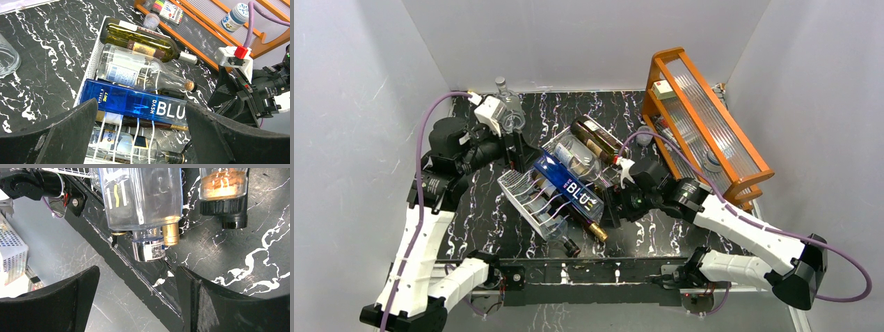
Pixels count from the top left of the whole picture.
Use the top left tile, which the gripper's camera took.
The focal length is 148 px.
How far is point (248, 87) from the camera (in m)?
0.27
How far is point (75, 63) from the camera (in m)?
0.49
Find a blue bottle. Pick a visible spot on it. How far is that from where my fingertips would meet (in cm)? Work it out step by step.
Where the fingertips would meet: at (139, 101), depth ≈ 14.9 cm
Blue bottle: at (136, 102), depth ≈ 32.0 cm
Ahead = object depth - fingertip depth = 32.0 - 14.9 = 17.1 cm
Right of the fingertips ≈ -0.9 cm
Down from the fingertips ≈ 2.4 cm
Straight-line distance = √(ahead² + right² + down²) = √(17.1² + (-0.9)² + 2.4²) = 17.3 cm
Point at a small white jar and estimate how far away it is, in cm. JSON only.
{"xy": [236, 17], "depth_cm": 47.6}
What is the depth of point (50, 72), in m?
0.46
